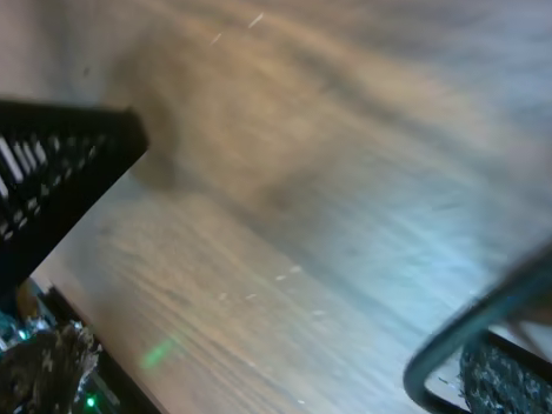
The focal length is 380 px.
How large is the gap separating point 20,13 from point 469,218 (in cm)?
26.3

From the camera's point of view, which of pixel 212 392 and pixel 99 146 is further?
pixel 212 392

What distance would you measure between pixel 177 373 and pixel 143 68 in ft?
0.726

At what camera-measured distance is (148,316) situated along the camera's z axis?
0.910 feet

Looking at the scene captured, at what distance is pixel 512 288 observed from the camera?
0.096m

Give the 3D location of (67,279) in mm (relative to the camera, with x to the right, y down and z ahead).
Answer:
(-213, 74, 391)

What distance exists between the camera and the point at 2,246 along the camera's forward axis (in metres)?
0.112

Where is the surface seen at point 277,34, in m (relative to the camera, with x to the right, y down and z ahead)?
(0.000, -0.051, 0.112)

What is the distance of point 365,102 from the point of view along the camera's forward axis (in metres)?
0.102

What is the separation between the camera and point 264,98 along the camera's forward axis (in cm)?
12.5

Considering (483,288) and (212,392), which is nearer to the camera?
(483,288)

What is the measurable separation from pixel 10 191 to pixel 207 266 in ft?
0.317

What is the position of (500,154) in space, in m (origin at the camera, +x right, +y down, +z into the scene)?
(0.051, -0.012, 0.085)

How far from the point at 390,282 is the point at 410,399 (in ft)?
0.158

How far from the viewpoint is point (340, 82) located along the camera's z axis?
105mm

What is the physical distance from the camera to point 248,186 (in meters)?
0.148

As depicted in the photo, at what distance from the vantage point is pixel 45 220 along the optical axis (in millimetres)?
122

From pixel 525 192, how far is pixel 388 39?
0.157 ft

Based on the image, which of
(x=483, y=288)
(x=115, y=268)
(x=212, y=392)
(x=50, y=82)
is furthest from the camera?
(x=115, y=268)

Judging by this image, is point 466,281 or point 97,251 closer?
point 466,281

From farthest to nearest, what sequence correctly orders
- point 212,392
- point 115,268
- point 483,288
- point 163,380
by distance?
1. point 163,380
2. point 115,268
3. point 212,392
4. point 483,288

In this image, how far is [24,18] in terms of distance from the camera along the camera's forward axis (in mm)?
221

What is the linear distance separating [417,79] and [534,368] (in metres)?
0.066
